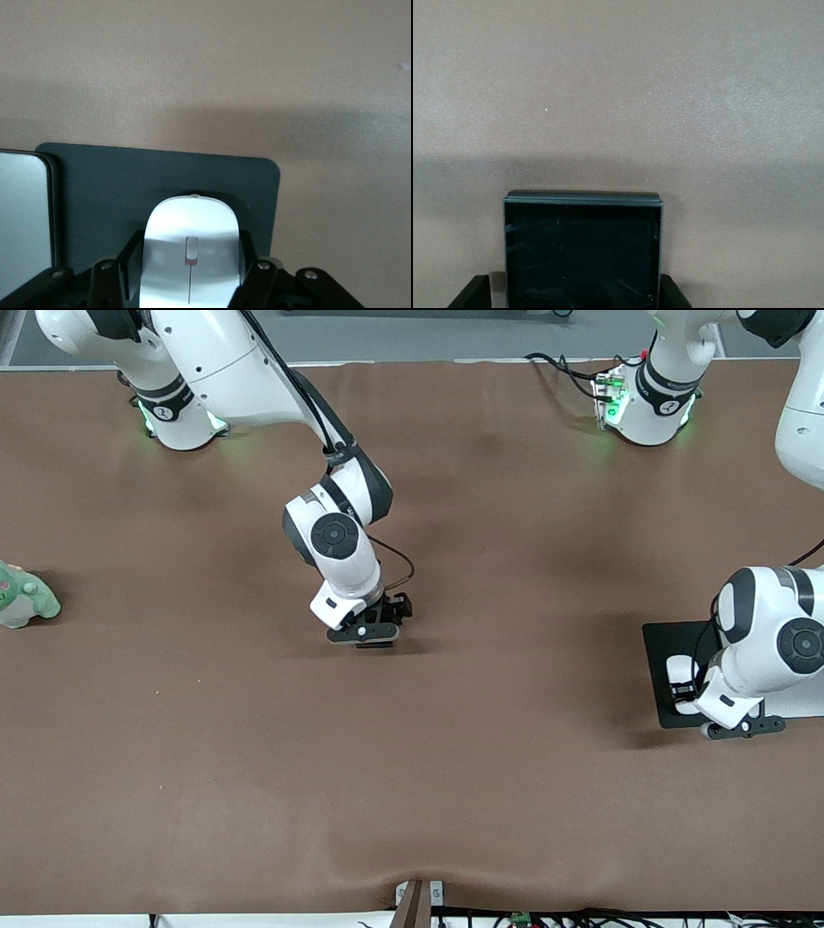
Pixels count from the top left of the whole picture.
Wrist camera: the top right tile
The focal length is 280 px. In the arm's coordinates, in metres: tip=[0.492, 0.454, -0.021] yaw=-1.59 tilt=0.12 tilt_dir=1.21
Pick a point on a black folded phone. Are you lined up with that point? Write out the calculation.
Black folded phone: pixel (582, 255)
Spot straight below the gripper: (573, 278)
Offset right in the picture ≈ 0.009 m
Offset up in the picture ≈ 0.026 m
Picture right, in the arm's axes = (cos(yaw), sin(yaw)) = (cos(-1.59), sin(-1.59)) = (-0.019, -1.000)
Picture up, in the arm's axes = (-sin(yaw), cos(yaw)) = (1.000, -0.019)
Move = offset right × picture right + offset up × picture up = 0.009 × (-0.019, -1.000) + 0.026 × (1.000, -0.019) = (0.026, -0.009) m
New position = tip + move = (0.492, 0.454) + (0.026, -0.009) = (0.518, 0.445) m
Length of the move = √(0.026² + (-0.009)²) = 0.028 m
Lined up (within 0.02 m)? 0.028 ≥ 0.02, so no
